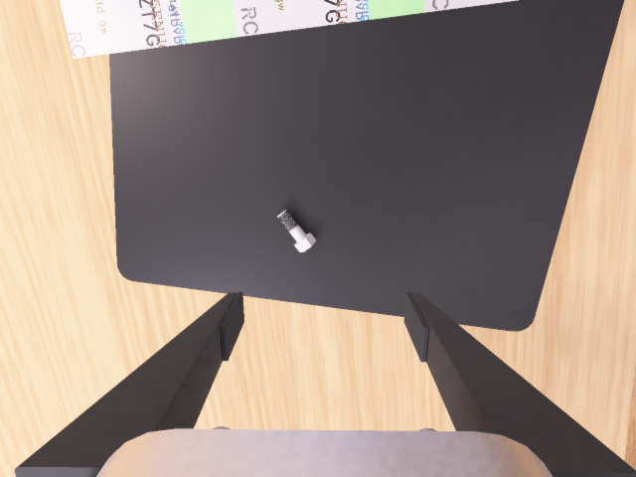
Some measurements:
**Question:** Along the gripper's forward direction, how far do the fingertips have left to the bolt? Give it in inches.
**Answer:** 4.0 inches.

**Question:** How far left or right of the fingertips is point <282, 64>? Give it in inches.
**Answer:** Left: 1.0 inches.

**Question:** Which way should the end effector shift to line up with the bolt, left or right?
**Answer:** Left.

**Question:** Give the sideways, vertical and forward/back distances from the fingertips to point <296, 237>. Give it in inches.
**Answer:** Left: 0.7 inches, then up: 0.1 inches, then forward: 4.0 inches.

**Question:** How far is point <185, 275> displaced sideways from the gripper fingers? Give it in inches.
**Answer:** Left: 4.0 inches.

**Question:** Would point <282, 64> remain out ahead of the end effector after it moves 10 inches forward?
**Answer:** Nope.

